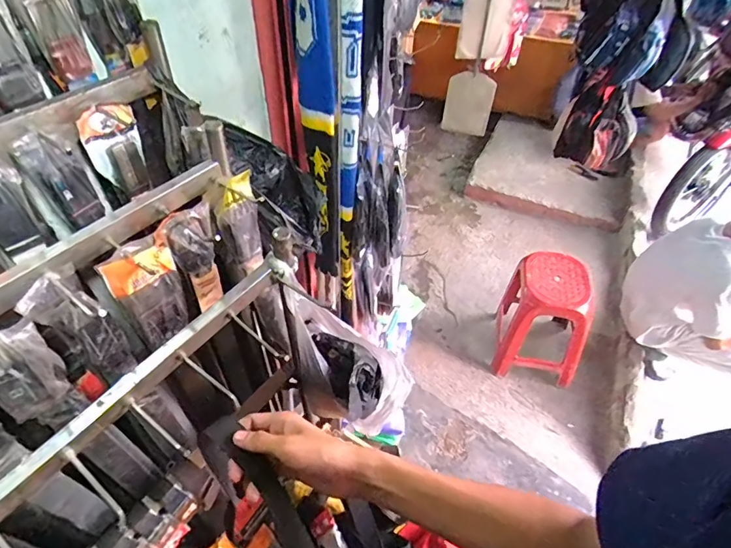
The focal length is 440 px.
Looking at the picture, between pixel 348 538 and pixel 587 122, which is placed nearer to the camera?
pixel 348 538

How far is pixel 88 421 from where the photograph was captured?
0.430 m

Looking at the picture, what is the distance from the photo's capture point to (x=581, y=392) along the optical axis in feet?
6.220

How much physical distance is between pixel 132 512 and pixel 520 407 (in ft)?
5.085

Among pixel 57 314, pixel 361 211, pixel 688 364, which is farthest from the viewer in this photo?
pixel 688 364

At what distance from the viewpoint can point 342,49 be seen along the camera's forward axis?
1.879ft

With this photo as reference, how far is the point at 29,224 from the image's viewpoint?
489 millimetres

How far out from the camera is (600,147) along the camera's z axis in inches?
80.44

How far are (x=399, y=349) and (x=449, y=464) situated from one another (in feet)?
1.459

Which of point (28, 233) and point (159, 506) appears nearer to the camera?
point (28, 233)

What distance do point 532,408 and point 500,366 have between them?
21.5 centimetres

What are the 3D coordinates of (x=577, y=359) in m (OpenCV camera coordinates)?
(0.849, 0.342, 1.750)

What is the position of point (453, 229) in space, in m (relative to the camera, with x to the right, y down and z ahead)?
(0.527, -0.264, 2.619)

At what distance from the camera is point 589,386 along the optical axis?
1.917 m

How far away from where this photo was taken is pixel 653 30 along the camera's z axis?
159.1cm

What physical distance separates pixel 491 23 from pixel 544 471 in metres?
2.017

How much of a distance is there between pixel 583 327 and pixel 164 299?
1573 mm

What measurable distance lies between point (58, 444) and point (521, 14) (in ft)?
8.688

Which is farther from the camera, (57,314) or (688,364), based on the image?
(688,364)

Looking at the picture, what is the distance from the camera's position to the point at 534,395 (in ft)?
6.121

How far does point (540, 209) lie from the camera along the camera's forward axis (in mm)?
2588

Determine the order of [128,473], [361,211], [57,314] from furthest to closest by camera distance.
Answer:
[361,211] > [128,473] > [57,314]

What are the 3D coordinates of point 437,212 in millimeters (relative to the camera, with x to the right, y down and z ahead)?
(437, -373, 2642)
